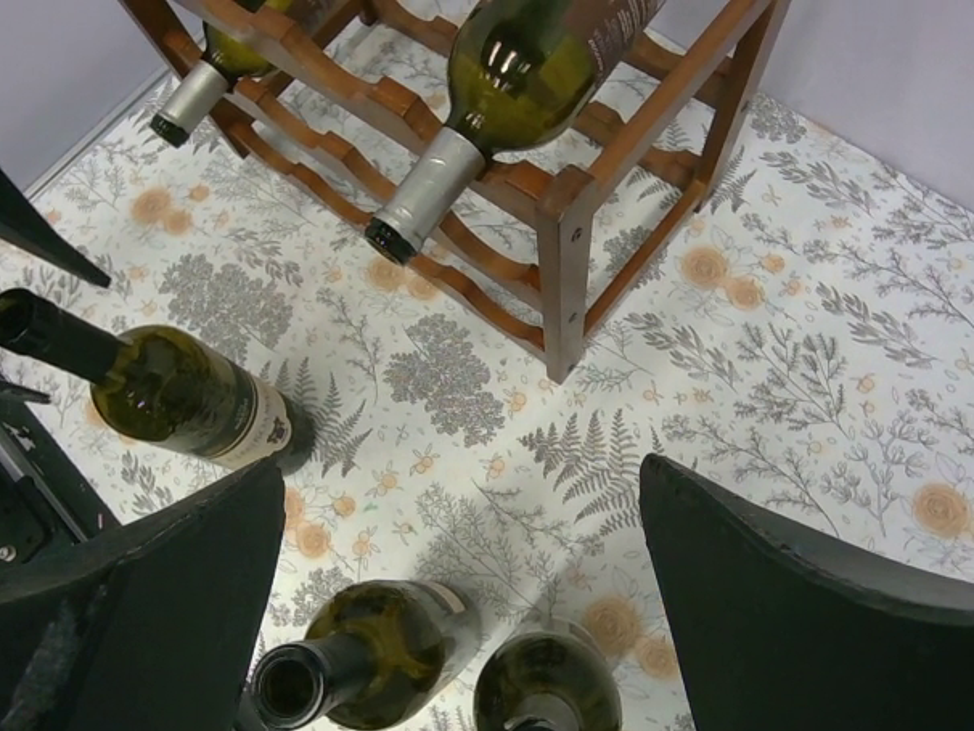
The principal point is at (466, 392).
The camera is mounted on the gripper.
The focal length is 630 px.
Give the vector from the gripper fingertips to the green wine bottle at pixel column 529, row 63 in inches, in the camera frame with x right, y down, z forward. (1.3, -6.9, 5.8)
